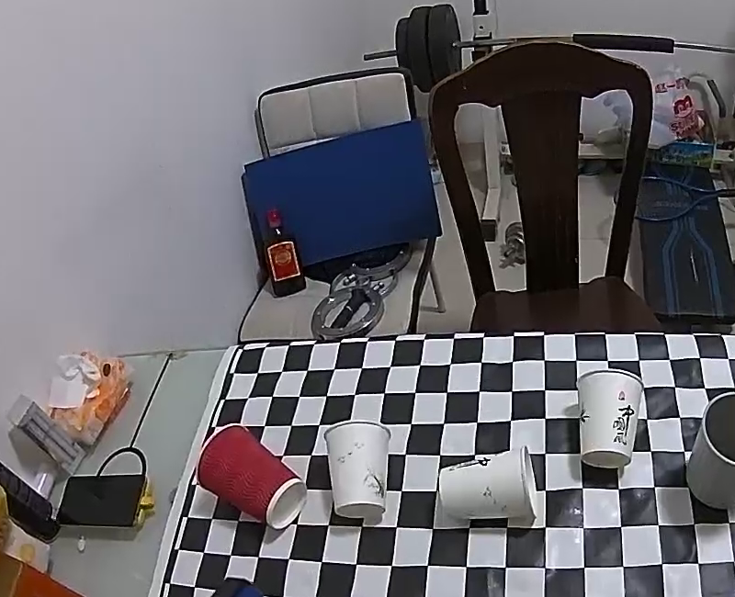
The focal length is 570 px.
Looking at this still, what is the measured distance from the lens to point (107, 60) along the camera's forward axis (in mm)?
807

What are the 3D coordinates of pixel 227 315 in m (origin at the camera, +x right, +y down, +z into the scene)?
(-0.308, 0.028, 1.210)

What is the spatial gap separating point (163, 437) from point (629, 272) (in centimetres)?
139.7

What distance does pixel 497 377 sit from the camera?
2.024ft

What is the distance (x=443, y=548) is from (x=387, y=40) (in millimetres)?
2029

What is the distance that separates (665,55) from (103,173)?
1920 mm

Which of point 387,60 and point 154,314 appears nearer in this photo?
point 154,314

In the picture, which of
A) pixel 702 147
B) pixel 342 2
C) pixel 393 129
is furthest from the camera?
pixel 342 2

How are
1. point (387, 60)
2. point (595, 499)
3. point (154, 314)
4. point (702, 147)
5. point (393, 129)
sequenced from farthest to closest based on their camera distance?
point (387, 60) > point (702, 147) > point (393, 129) > point (154, 314) > point (595, 499)

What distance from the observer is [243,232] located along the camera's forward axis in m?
1.280

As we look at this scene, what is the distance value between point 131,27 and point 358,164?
58.8cm

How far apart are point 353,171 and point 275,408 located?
0.698 metres

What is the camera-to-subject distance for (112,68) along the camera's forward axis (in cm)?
82.0

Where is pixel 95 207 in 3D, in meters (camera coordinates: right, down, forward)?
(-0.441, -0.163, 0.821)

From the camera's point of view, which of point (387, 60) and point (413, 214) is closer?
point (413, 214)

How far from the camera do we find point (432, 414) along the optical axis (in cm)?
60.5

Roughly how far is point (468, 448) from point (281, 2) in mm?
1338

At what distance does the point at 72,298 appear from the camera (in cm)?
77.2

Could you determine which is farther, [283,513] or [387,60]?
[387,60]

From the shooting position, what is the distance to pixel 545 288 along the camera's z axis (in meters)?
1.118

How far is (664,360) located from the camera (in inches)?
22.50

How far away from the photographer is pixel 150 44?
0.905m

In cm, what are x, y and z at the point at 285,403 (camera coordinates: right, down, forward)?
(-10.2, 12.4, 67.5)
